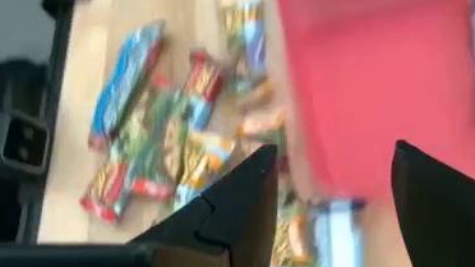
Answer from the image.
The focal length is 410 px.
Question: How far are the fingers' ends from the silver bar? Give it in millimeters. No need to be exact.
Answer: roughly 184 mm

